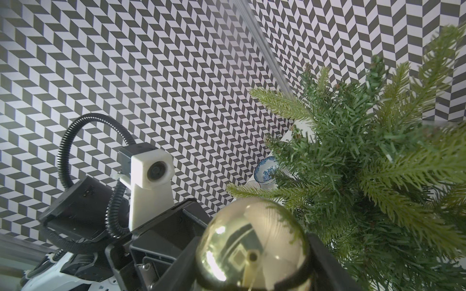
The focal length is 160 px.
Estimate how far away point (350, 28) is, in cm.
44.0
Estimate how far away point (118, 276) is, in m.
0.152
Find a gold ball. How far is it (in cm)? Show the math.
Location: (253, 250)
Edges: (200, 241), (308, 245)
Size in pixels = √((308 − 200)² + (245 − 241)²) = 108 px
Physical size ≈ 4.8 cm
Distance = focal length × physical size / size in pixels = 160 × 4.8 / 108 = 7.1 cm
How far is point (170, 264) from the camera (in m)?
0.140
